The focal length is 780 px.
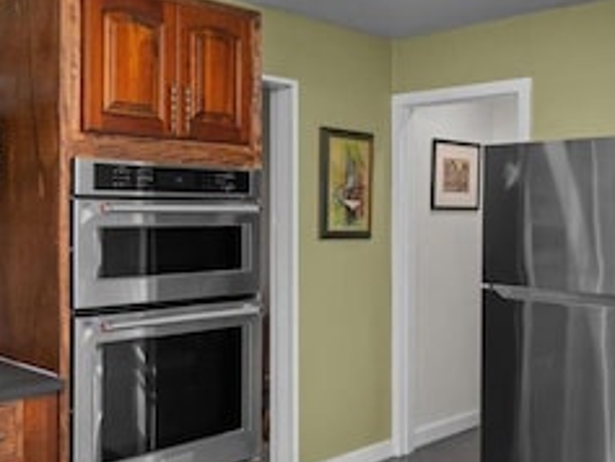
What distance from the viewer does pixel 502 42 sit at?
4.23 metres

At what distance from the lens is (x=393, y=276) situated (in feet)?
15.6

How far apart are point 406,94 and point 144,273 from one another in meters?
2.56

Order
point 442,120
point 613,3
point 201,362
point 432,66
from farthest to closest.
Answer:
1. point 442,120
2. point 432,66
3. point 613,3
4. point 201,362

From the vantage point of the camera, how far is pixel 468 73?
4377 millimetres

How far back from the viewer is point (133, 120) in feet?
8.46

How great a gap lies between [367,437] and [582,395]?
5.79 feet

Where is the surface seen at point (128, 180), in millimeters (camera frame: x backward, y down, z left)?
(-2553, -170, 601)

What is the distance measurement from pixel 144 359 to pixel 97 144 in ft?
2.44

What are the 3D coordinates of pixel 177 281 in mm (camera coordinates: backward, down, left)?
(-2693, 176, 458)

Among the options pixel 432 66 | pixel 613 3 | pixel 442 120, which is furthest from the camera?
pixel 442 120

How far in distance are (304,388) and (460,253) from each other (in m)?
1.87

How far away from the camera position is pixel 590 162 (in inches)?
120

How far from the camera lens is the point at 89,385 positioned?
247cm

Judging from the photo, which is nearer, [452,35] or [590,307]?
[590,307]

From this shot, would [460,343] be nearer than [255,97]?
No

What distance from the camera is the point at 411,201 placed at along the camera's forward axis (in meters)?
4.85

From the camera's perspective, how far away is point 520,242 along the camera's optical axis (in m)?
3.27

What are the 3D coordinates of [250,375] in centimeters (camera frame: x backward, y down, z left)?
(-298, 55, 22)

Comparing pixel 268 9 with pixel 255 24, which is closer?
pixel 255 24

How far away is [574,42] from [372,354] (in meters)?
2.04

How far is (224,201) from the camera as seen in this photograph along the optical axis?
9.33ft

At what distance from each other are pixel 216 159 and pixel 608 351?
1653mm
